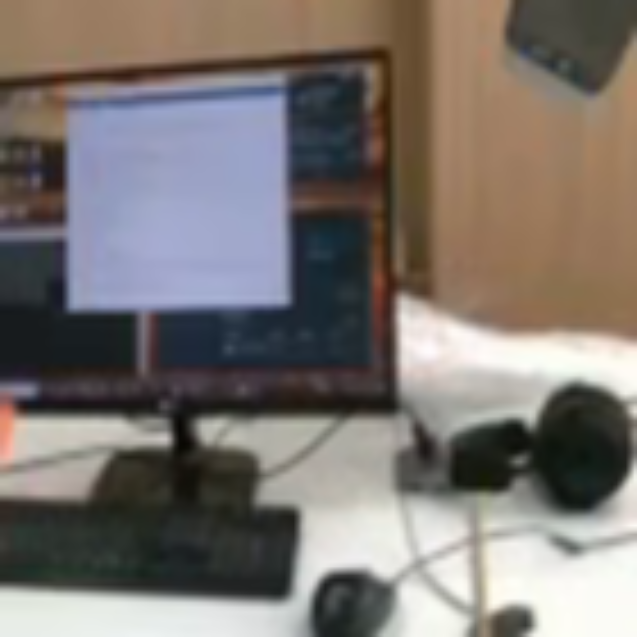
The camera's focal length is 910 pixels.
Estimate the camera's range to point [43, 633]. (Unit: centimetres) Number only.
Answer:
82.1
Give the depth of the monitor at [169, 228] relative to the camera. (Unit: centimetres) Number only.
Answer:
108.2
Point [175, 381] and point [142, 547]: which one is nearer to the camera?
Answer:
point [142, 547]
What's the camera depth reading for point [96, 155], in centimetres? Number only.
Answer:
108.4
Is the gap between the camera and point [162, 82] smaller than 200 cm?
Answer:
yes
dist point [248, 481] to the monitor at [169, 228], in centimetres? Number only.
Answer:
24.8
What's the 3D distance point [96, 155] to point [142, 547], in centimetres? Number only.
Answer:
37.0
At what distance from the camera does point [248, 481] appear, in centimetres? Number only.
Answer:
110.6
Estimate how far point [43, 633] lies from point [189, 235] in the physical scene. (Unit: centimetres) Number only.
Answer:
40.5
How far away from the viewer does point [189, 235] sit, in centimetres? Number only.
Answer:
108.1
